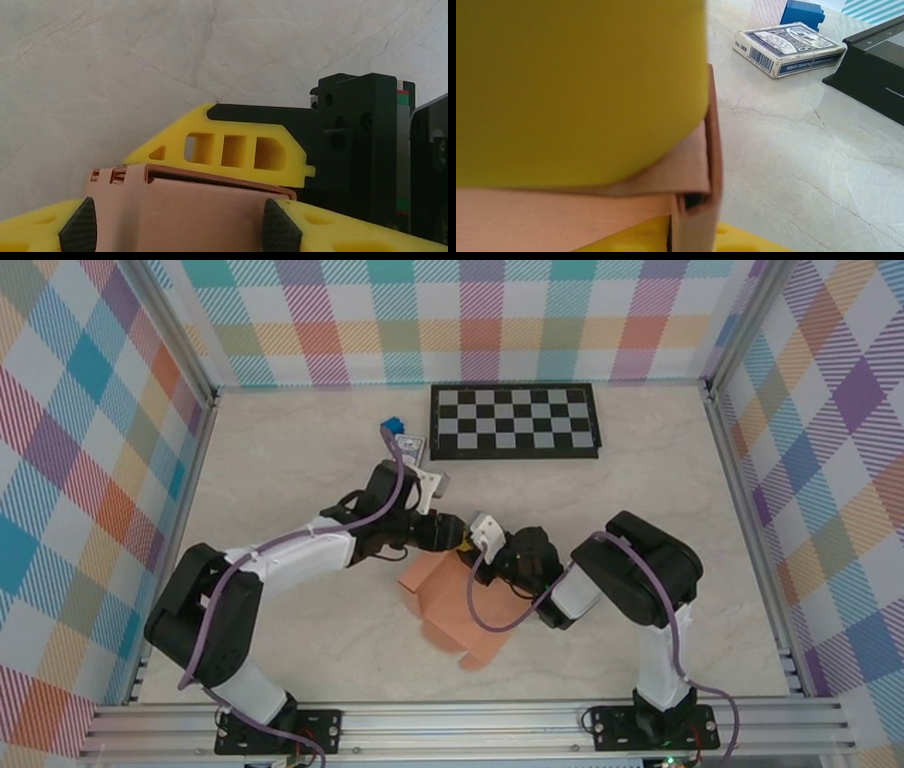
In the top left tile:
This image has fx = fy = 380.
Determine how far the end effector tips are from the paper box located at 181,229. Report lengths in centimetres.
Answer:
0.4 cm
